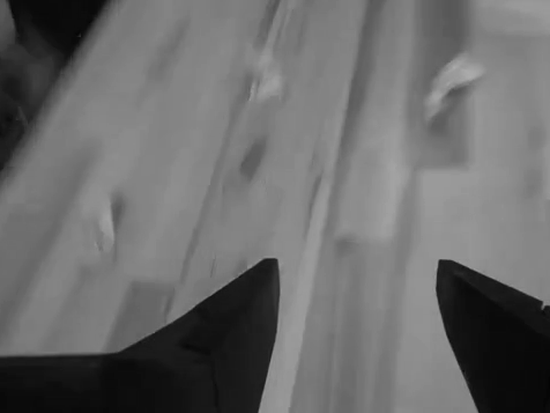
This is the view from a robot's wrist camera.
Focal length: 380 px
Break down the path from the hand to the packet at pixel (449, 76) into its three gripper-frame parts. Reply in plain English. To touch the packet at pixel (449, 76), the robot must shift its gripper 7.9 centimeters right, 5.0 centimeters up and 19.5 centimeters forward.
